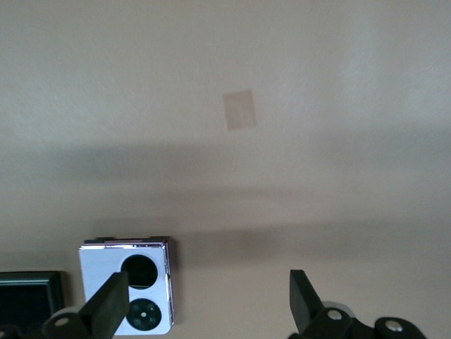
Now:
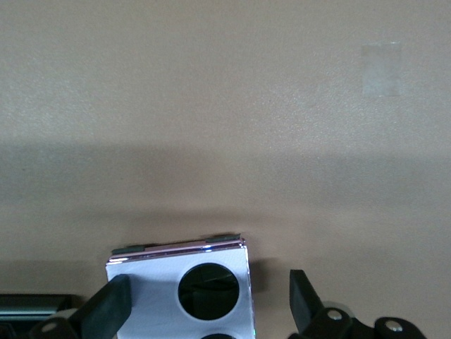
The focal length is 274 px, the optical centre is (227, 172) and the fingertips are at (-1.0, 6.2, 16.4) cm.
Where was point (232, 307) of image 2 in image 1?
[153, 283]
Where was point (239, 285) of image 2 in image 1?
[157, 269]
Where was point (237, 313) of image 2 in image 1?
[156, 287]
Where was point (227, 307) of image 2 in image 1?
[150, 282]
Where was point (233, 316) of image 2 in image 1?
[154, 289]
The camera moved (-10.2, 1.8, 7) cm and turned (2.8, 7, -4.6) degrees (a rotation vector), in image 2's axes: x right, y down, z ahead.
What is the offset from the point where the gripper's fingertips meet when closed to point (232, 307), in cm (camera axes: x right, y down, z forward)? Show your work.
In image 1: (153, 283)
Lens distortion: small
Without the rotation = (153, 283) rotated by (-2.8, -7, 4.6) degrees = (104, 296)
Disparity in x = 104 - 232 = -128 px
Pixels from centre = 104 - 227 = -123 px
Depth = (focal length × move right - pixels from centre × move ahead) / disparity = (274 × (-10.2) - (-123) × 7) / (-128) = (-2794.8 - (-861)) / (-128) = -1933.8 / (-128) = 15.1 cm
Right of the camera = (x - centre x) × depth / focal length = (232 - 227) × 15.1 / 274 = 0.3 cm
Down from the camera = (y - centre y) × depth / focal length = (307 - 172) × 15.1 / 274 = 7.4 cm
From the fingertips = (right, down, depth) - fingertips = (0.3, 7.4, 15.1) - (-1.0, 6.2, 16.4) = (1.3, 1.2, -1.3) cm
Is that point where the fingertips would close? maybe
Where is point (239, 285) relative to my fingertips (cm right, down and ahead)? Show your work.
In image 1: (157, 269)
Lens distortion: small
Without the rotation = (157, 269) rotated by (-2.8, -7, 4.6) degrees = (110, 281)
Disparity in x = 110 - 239 = -129 px
Pixels from centre = 110 - 227 = -117 px
Depth = (focal length × move right - pixels from centre × move ahead) / disparity = (274 × (-10.2) - (-117) × 7) / (-129) = (-2794.8 - (-819)) / (-129) = -1975.8 / (-129) = 15.3 cm
Right of the camera = (x - centre x) × depth / focal length = (239 - 227) × 15.3 / 274 = 0.7 cm
Down from the camera = (y - centre y) × depth / focal length = (285 - 172) × 15.3 / 274 = 6.3 cm
From the fingertips = (right, down, depth) - fingertips = (0.7, 6.3, 15.3) - (-1.0, 6.2, 16.4) = (1.7, 0.1, -1.1) cm
Is that point where the fingertips would close? yes
